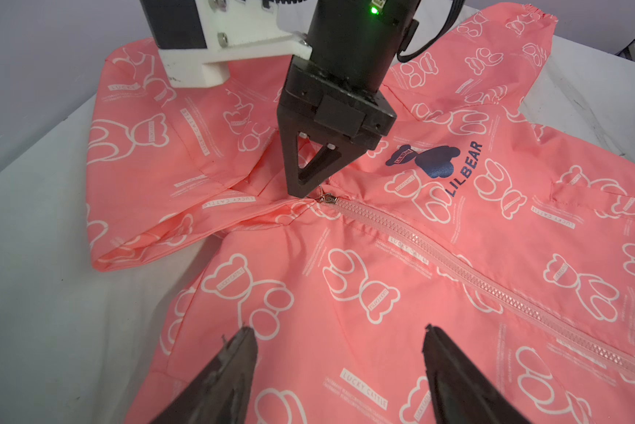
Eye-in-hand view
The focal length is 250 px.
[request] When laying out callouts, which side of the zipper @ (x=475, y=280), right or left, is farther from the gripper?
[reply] Right.
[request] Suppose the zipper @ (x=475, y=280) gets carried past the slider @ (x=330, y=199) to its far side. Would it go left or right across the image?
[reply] Left.
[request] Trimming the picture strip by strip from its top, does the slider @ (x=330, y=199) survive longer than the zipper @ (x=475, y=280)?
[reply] No.
